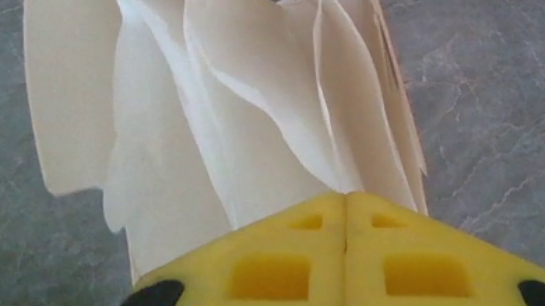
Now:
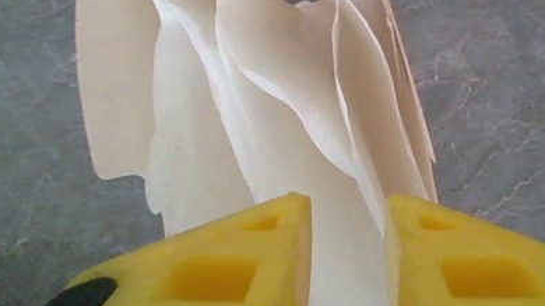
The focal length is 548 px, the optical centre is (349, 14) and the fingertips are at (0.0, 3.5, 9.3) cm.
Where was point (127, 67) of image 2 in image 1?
[83, 69]
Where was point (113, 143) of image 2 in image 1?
[66, 151]
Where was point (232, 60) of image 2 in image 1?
[203, 61]
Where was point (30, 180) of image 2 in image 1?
out of view
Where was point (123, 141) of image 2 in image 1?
[78, 149]
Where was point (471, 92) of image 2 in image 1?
[461, 95]
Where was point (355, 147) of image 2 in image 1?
[337, 154]
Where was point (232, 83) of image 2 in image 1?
[202, 85]
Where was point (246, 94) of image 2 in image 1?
[218, 98]
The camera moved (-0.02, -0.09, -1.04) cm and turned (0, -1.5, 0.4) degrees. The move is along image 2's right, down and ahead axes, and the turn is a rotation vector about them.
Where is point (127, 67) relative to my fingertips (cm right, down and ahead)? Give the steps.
Match in image 1: (83, 69)
Lens distortion: small
With the camera's turn undone = (83, 69) rotated by (0, 1.5, -0.4) degrees = (101, 70)
Shift in x = 101 - 127 = -26 px
Pixels from centre = 101 - 349 = -248 px
Depth = (focal length * move right - pixels from centre * move ahead) / shift = (548 * (-0.02) - (-248) * (-1.04)) / (-26) = (-10.96 - 257.92) / (-26) = -268.88 / (-26) = 10.3 cm
Right of the camera = (x - centre x) * depth / focal length = (127 - 349) * 10.3 / 548 = -4.2 cm
Down from the camera = (y - centre y) * depth / focal length = (67 - 14) * 10.3 / 548 = 1.0 cm
From the fingertips = (right, down, depth) - fingertips = (-4.2, 1.0, 10.3) - (0.0, 3.5, 9.3) = (-4.2, -2.5, 1.0) cm
Would the fingertips close on that exact spot? no
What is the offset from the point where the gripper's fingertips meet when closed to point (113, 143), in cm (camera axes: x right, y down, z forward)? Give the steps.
Match in image 1: (66, 151)
Lens distortion: small
With the camera's turn undone = (66, 151) rotated by (0, 1.5, -0.4) degrees = (85, 151)
Shift in x = 85 - 113 = -28 px
Pixels from centre = 85 - 349 = -264 px
Depth = (focal length * move right - pixels from centre * move ahead) / shift = (548 * (-0.02) - (-264) * (-1.04)) / (-28) = (-10.96 - 274.56) / (-28) = -285.52 / (-28) = 10.2 cm
Right of the camera = (x - centre x) * depth / focal length = (113 - 349) * 10.2 / 548 = -4.4 cm
Down from the camera = (y - centre y) * depth / focal length = (143 - 14) * 10.2 / 548 = 2.4 cm
From the fingertips = (right, down, depth) - fingertips = (-4.4, 2.4, 10.2) - (0.0, 3.5, 9.3) = (-4.4, -1.1, 0.9) cm
Would the fingertips close on that exact spot? maybe
